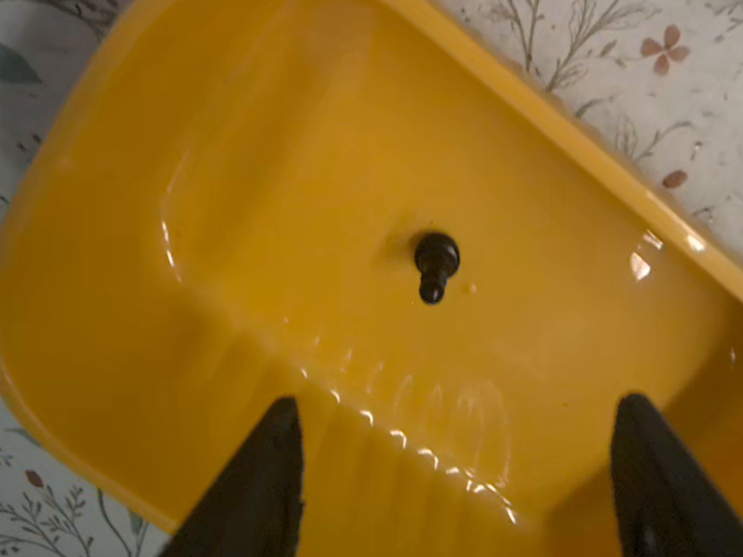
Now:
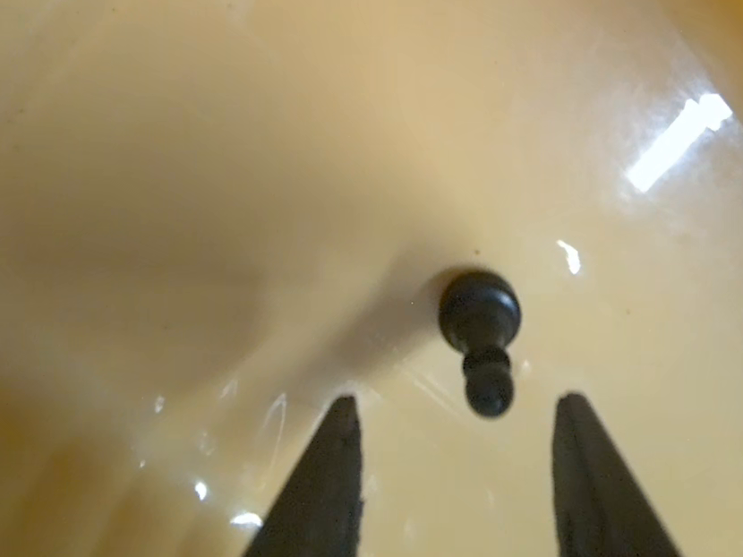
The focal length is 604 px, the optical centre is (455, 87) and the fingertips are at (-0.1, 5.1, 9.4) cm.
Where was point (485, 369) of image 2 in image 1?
[430, 280]
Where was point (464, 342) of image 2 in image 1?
[424, 267]
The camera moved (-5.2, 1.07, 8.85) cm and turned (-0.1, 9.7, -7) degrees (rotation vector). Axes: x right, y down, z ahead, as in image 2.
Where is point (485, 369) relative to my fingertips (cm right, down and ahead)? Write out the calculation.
Same point in image 1: (430, 280)
Lens distortion: small
With the camera's turn undone = (430, 280) rotated by (0.1, -9.7, 7) degrees = (302, 273)
Shift in x = 302 - 485 = -183 px
Pixels from centre = 302 - 455 = -153 px
Depth = (focal length * move right - pixels from centre * move ahead) / shift = (604 * (-5.2) - (-153) * 8.85) / (-183) = (-3140.8 - (-1354.05)) / (-183) = -1786.75 / (-183) = 9.8 cm
Right of the camera: about 0.5 cm
Down from the camera: about 4.3 cm
From the fingertips = (right, down, depth) - fingertips = (0.5, 4.3, 9.8) - (-0.1, 5.1, 9.4) = (0.6, -0.8, 0.4) cm
Would closing now pinch that exact spot? maybe
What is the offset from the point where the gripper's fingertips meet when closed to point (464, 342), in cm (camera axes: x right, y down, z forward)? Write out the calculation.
Same point in image 1: (424, 267)
Lens distortion: small
With the camera's turn undone = (424, 267) rotated by (0.1, -9.7, 7) degrees = (297, 259)
Shift in x = 297 - 464 = -167 px
Pixels from centre = 297 - 455 = -158 px
Depth = (focal length * move right - pixels from centre * move ahead) / shift = (604 * (-5.2) - (-158) * 8.85) / (-167) = (-3140.8 - (-1398.3)) / (-167) = -1742.5 / (-167) = 10.4 cm
Right of the camera: about 0.1 cm
Down from the camera: about 4.1 cm
From the fingertips = (right, down, depth) - fingertips = (0.1, 4.1, 10.4) - (-0.1, 5.1, 9.4) = (0.2, -1.0, 1.0) cm
Would closing now pinch that exact spot? maybe
